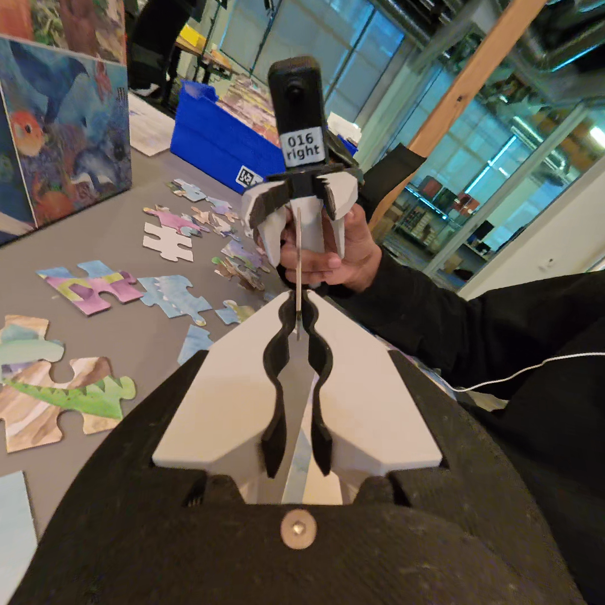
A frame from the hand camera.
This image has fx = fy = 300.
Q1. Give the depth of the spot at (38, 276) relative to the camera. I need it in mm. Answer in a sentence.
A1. The spot at (38, 276) sits 201 millimetres from the camera.

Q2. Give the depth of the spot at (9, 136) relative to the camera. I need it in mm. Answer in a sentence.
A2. Seen from the camera, the spot at (9, 136) lies at a depth of 197 millimetres.

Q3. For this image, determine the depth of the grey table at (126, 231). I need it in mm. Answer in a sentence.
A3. Relative to the camera, the grey table at (126, 231) sits at a depth of 290 millimetres.

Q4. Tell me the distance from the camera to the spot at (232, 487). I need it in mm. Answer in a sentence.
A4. The depth at the spot at (232, 487) is 56 millimetres.

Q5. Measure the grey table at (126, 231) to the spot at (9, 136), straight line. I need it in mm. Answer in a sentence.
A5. The segment joining the grey table at (126, 231) and the spot at (9, 136) has a length of 102 millimetres.

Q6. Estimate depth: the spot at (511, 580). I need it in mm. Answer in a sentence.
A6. In camera coordinates, the spot at (511, 580) has a depth of 42 millimetres.

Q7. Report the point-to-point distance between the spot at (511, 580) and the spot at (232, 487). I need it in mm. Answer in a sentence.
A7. The direct distance between the spot at (511, 580) and the spot at (232, 487) works out to 47 millimetres.

